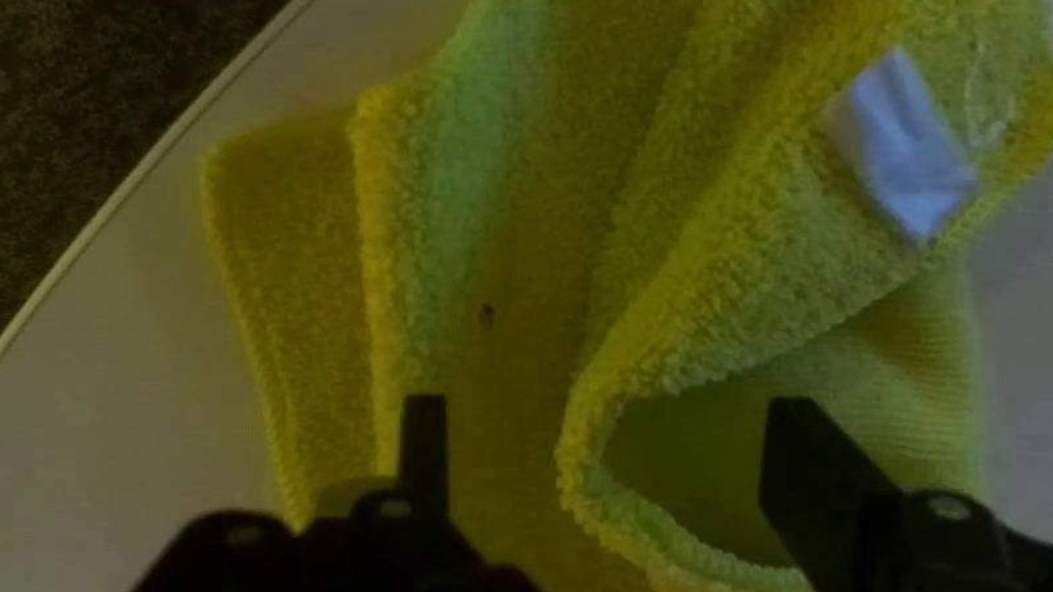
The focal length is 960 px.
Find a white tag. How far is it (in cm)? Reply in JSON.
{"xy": [886, 130], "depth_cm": 15.9}
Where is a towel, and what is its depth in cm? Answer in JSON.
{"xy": [572, 241], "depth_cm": 19.7}
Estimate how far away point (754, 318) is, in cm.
16.4
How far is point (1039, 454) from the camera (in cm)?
23.2
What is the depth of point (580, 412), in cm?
17.5
